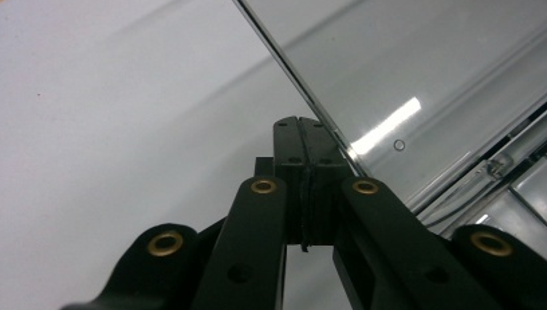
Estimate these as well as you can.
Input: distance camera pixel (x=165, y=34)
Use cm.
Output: 15.5 centimeters.
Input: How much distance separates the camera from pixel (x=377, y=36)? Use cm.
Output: 14.9 centimeters.
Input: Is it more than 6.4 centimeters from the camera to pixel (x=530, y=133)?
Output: Yes.
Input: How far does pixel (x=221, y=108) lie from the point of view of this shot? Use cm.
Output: 13.9 centimeters.
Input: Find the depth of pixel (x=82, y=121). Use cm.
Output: 14.0 centimeters.
